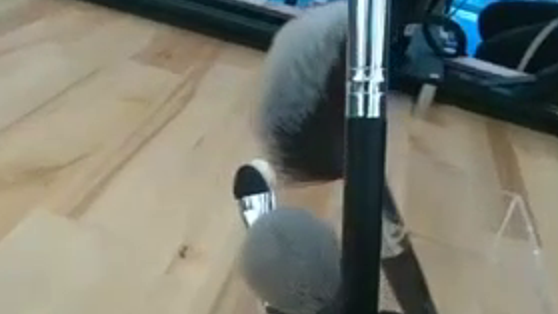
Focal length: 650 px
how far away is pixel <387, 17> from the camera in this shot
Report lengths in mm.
103 millimetres.
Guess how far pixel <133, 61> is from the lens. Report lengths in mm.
517 millimetres.
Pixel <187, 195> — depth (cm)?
35.6 centimetres.
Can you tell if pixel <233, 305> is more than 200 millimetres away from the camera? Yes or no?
Yes.
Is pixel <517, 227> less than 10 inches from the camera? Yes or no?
No.
